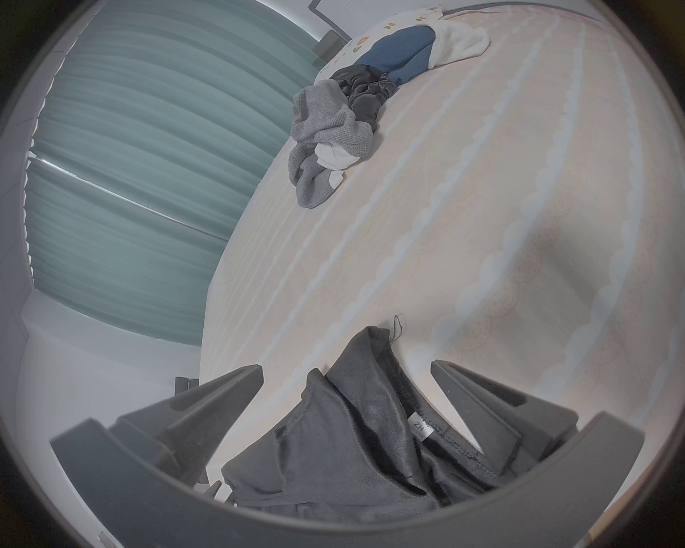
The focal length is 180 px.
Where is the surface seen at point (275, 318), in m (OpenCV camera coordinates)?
(-0.113, 0.074, 0.295)

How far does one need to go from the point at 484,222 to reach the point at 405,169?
11.4 centimetres

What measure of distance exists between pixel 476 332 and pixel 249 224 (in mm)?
852

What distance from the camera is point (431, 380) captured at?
0.11 m

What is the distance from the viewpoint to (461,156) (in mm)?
142

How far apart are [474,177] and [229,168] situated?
58.92 inches

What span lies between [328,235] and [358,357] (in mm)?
171

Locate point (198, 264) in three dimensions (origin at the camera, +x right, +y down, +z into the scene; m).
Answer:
(-1.303, -0.093, 1.408)

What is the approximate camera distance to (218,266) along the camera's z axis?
115.3 cm

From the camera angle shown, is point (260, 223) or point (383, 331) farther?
point (260, 223)

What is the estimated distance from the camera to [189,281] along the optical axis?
1.46 m

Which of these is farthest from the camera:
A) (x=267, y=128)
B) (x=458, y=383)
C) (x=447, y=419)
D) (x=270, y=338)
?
(x=267, y=128)

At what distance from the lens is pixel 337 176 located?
0.887ft

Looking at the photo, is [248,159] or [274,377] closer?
[274,377]

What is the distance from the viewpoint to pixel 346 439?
122mm

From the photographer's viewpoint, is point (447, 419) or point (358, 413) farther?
point (358, 413)

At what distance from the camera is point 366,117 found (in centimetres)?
24.8

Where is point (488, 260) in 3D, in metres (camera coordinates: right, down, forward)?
(0.102, -0.009, 0.109)

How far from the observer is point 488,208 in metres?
0.12

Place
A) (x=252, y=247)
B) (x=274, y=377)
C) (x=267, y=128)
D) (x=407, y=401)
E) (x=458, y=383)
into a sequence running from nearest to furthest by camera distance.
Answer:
(x=458, y=383)
(x=407, y=401)
(x=274, y=377)
(x=252, y=247)
(x=267, y=128)

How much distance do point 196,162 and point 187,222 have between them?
46.8 centimetres

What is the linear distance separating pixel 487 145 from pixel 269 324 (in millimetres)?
381

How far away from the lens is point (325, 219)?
274mm
